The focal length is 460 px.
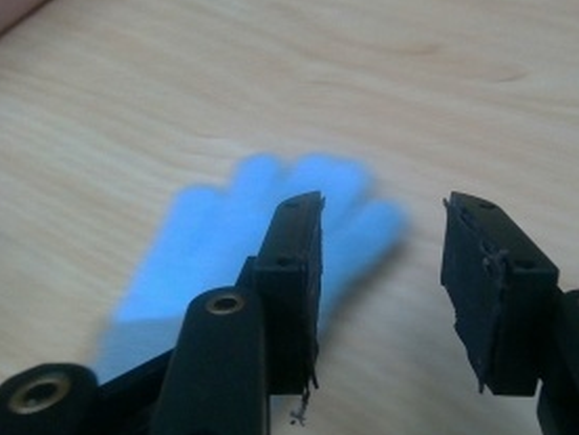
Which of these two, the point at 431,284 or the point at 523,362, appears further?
the point at 431,284

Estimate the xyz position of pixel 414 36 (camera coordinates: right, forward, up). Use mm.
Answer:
(63, 221, 90)

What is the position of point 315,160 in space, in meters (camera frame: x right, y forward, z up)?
(0.011, 0.188, 0.023)

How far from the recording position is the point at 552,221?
15.6cm

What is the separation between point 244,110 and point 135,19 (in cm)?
10.5

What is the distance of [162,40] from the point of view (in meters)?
0.25

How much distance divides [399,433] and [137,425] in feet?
0.30

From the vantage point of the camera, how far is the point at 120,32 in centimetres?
26.1

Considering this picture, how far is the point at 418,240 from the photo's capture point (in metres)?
0.16

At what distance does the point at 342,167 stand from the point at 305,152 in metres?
0.02

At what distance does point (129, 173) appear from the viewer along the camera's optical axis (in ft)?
0.67

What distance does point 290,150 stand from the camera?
7.70 inches

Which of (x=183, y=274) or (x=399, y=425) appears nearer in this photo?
(x=399, y=425)

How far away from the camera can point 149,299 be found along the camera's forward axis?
0.16 meters

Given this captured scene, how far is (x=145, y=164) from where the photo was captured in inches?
8.06

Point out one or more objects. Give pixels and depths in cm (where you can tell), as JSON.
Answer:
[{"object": "light blue glove", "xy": [242, 249]}, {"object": "wooden bench", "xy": [575, 87], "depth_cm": 18.7}]

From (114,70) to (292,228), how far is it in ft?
0.64

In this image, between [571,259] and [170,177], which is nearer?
[571,259]
